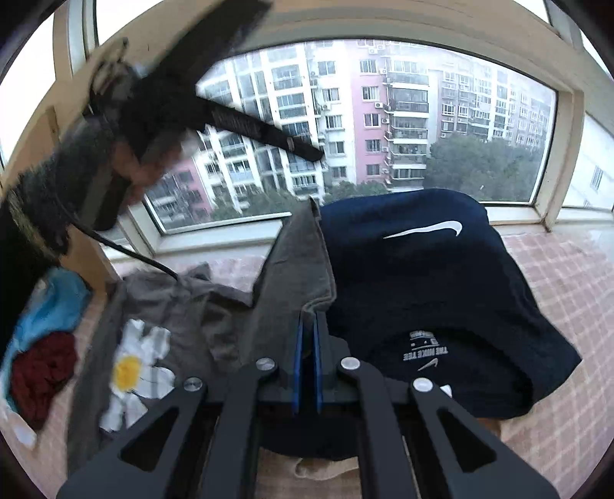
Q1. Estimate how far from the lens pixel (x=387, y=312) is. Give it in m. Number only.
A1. 0.14

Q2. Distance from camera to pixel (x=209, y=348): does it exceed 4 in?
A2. Yes

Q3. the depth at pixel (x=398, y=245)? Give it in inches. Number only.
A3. 6

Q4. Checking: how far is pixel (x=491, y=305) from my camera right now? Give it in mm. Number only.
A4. 120

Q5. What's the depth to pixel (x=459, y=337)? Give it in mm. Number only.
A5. 119

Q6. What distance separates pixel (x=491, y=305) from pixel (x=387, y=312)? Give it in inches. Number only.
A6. 3

